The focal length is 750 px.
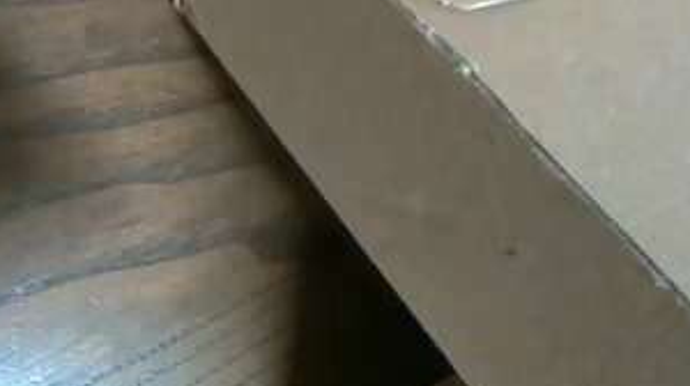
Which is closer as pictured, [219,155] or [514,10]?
[219,155]

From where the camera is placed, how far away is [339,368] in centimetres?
17.3

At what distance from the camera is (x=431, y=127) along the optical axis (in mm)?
101

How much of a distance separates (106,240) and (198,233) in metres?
0.020

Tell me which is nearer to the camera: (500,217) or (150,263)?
(500,217)

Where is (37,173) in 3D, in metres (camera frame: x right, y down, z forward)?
(-0.053, -0.003, 0.123)

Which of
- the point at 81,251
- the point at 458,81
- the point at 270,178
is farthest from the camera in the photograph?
the point at 270,178

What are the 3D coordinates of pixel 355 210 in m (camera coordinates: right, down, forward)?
(0.001, 0.003, 0.119)

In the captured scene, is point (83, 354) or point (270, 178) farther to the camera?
point (270, 178)

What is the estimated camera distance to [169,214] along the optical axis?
14.1cm

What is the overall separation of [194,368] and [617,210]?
0.085 metres

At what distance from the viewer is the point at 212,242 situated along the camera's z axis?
148 mm

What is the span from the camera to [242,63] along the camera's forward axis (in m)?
0.129

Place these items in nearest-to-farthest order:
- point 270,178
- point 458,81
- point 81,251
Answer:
point 458,81 < point 81,251 < point 270,178

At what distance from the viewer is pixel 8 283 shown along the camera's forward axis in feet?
0.397

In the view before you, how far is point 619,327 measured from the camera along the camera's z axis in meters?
0.091

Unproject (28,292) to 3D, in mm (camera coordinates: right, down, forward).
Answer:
(-55, 17, 124)

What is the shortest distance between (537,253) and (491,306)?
12 mm

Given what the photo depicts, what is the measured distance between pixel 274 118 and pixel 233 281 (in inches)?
1.60

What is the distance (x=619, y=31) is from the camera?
7.04 inches

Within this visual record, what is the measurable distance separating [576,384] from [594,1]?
113 mm

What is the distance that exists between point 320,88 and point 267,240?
1.99 inches

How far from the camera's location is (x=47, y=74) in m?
0.123
